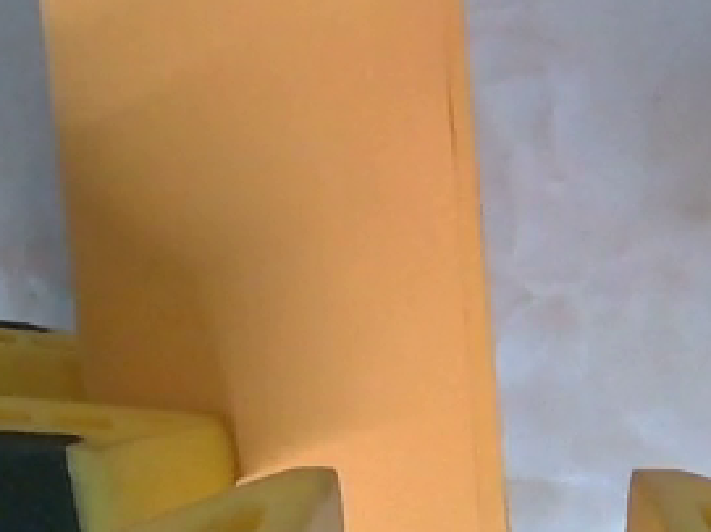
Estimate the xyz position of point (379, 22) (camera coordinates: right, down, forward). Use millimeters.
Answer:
(4, -40, 167)

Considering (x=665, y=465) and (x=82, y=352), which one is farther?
(x=82, y=352)

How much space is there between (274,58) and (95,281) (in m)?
0.06

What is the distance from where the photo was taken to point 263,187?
188mm

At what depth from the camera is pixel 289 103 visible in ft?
0.60

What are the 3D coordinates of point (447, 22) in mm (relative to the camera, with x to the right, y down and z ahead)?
(14, -38, 158)

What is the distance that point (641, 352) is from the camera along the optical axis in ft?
0.47

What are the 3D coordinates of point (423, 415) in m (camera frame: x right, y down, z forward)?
(0.012, 0.025, 0.177)

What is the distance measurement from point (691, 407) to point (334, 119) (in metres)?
0.08

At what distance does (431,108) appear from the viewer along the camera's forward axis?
6.44 inches

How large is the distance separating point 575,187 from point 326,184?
50 millimetres

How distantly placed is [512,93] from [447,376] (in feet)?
0.16

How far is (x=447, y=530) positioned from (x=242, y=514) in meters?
0.10

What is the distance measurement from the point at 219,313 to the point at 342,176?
3.9 centimetres

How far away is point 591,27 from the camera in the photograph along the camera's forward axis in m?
0.14

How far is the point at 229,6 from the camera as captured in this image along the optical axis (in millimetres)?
186

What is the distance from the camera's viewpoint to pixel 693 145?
13.2 cm

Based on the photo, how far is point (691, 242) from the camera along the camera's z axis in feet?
0.44

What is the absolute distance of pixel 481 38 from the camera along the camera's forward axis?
15.4cm
